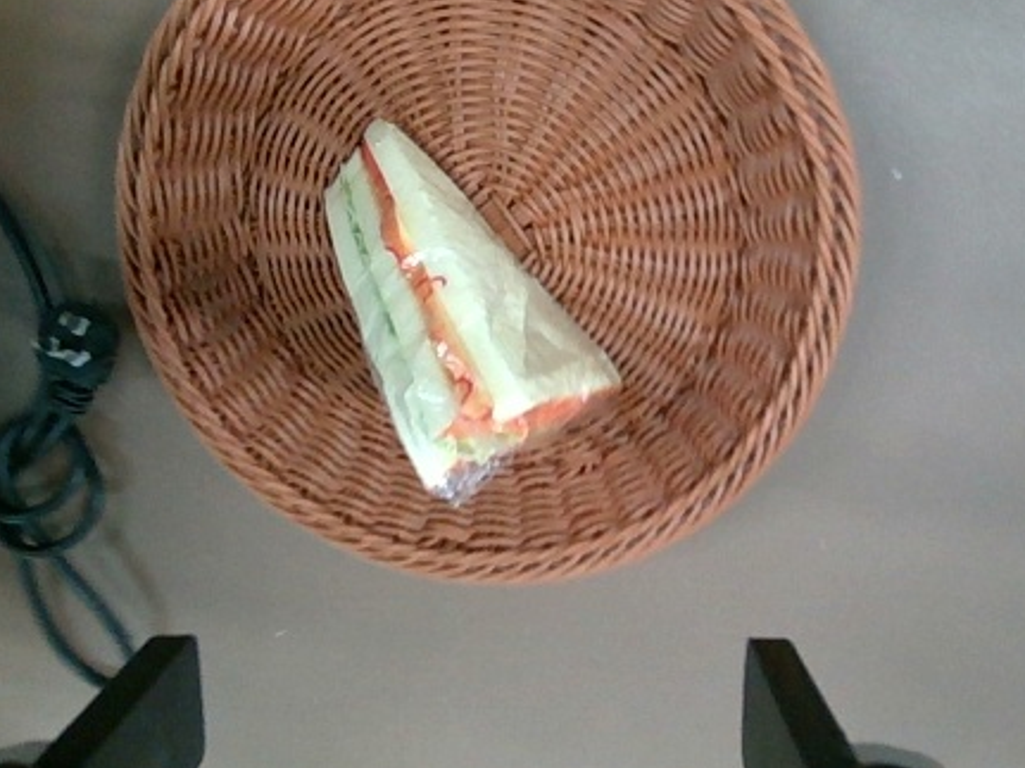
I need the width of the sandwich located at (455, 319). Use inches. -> Around 2.9 in, I'd say.
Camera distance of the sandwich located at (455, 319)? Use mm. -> I'd say 324 mm.
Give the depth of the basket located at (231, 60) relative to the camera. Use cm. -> Roughly 36.8 cm.
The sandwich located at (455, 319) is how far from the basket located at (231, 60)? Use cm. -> The distance is about 14.8 cm.
